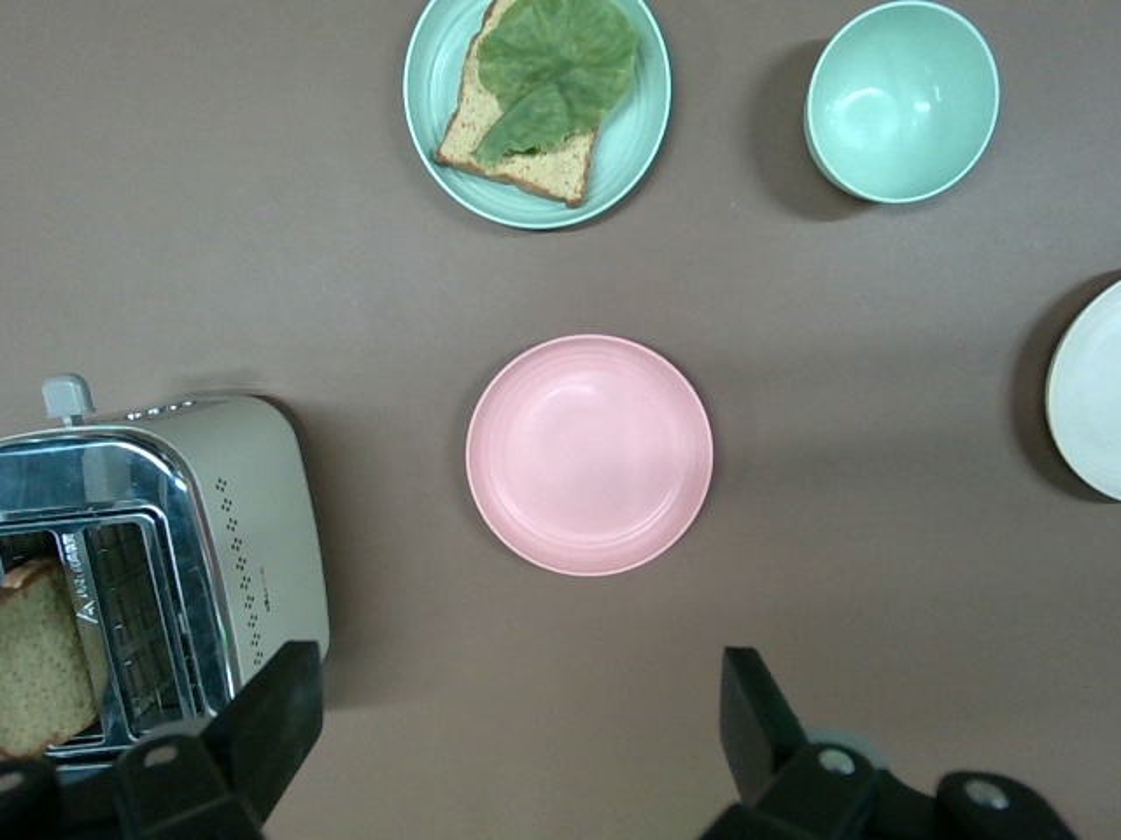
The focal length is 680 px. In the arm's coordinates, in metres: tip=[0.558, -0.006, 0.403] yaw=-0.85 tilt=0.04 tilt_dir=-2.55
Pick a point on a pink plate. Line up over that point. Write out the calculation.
Pink plate: pixel (589, 438)
Where the gripper would land: (556, 441)
Error right in the picture ≈ 0.027 m
Error up in the picture ≈ 0.002 m
Picture right, in the arm's axes = (cos(yaw), sin(yaw)) = (cos(-0.85), sin(-0.85)) = (0.660, -0.751)
Picture up, in the arm's axes = (-sin(yaw), cos(yaw)) = (0.751, 0.660)
Move = error right * picture right + error up * picture up = 0.027 * (0.660, -0.751) + 0.002 * (0.751, 0.660) = (0.019, -0.019) m
Target = tip + move = (0.558, -0.006) + (0.019, -0.019) = (0.577, -0.025) m
Distance to move = sqrt(0.019^2 + (-0.019)^2) = 0.027 m
Lined up before moving (within 0.02 m)? 0.027 >= 0.02, so no
